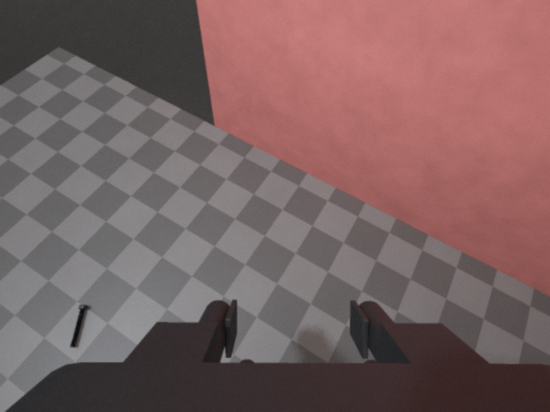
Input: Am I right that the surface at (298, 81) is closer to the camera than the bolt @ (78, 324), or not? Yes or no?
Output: No
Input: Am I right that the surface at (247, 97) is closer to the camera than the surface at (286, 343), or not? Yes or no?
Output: No
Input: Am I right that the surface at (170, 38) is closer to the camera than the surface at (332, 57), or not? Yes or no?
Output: No
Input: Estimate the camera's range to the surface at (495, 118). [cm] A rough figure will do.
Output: Roughly 49 centimetres
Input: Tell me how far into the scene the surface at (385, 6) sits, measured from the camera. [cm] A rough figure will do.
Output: Roughly 45 centimetres
